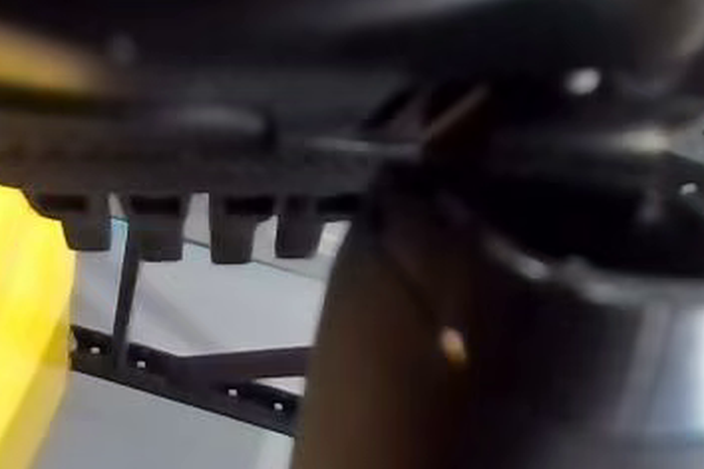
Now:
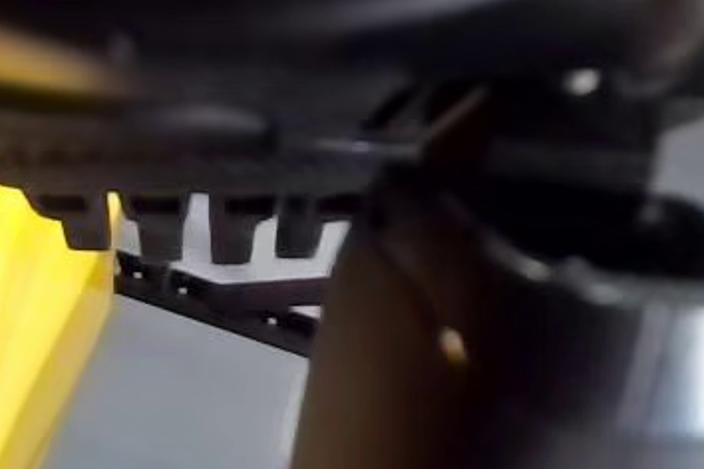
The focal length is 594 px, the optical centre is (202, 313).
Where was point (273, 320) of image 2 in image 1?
[237, 393]
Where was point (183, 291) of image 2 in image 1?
[142, 365]
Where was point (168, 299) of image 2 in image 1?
[125, 374]
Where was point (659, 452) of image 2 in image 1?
on the gripper
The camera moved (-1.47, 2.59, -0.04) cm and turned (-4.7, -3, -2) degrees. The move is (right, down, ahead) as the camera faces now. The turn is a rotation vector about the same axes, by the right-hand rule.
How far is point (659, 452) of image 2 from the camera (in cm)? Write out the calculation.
In image 1: it moves with the camera, so can't triangulate
Depth by eye ≈ 4.5 cm
